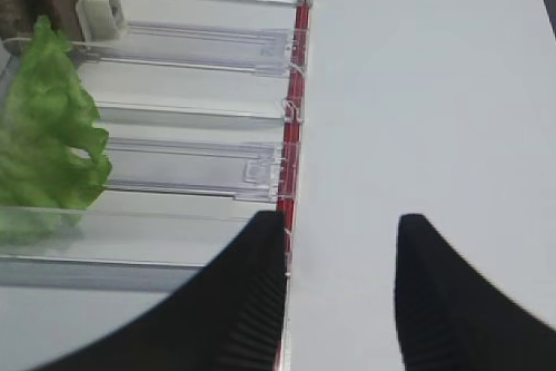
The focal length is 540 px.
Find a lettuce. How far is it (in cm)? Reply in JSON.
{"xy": [49, 162], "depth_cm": 28.2}
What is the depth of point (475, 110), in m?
0.398
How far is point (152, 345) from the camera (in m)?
0.066
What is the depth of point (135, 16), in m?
0.417
